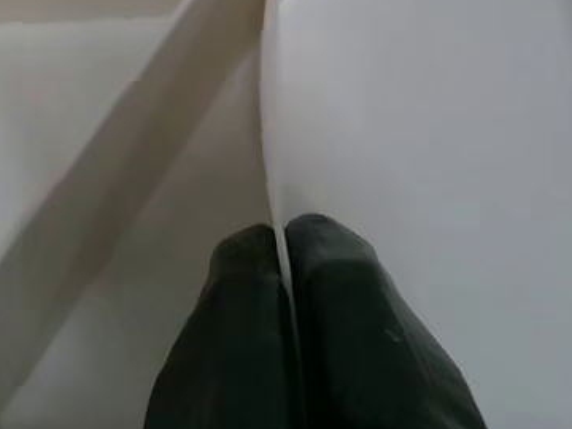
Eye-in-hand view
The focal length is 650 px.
Question: Measure how far the point at (347, 151) and the point at (353, 0) are from each other. (in centimetres) Digits only.
Answer: 2.9

Question: Can you tell if the point at (347, 64) is closer to the camera than the point at (282, 350)?
Answer: no

Question: How far from the point at (78, 3) is the point at (347, 64) (centimetres)? Digits only.
Answer: 5.2

Question: Has the point at (347, 151) got more than 30 cm of space between it and the camera?
Answer: no

Question: Please estimate how far the point at (358, 35) lies from the point at (282, 350). (in centimetres) Digits only.
Answer: 7.0

Question: i need the depth for the point at (26, 347)
(in centimetres) Digits only.
Answer: 10.6

Question: distance from camera to the point at (78, 3) (centimetres)? Digits only.
Answer: 11.7

Question: What's the camera's distance to the point at (353, 0) (centimetres)? Digits only.
Answer: 11.9

